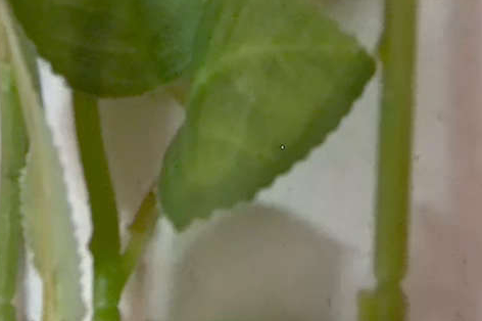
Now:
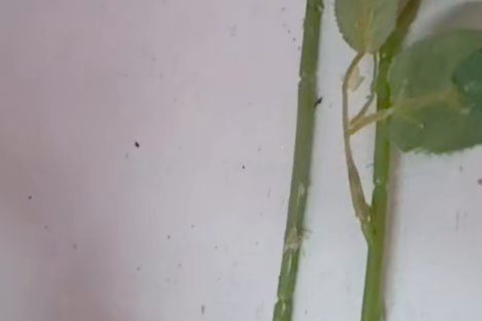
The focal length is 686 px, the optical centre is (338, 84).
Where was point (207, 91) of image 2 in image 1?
out of view
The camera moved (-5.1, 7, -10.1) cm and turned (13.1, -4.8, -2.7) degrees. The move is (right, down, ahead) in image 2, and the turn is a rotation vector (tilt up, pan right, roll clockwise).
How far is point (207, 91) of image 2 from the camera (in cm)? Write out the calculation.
Match in image 1: out of view, so can't triangulate
Depth by eye ≈ 25.7 cm
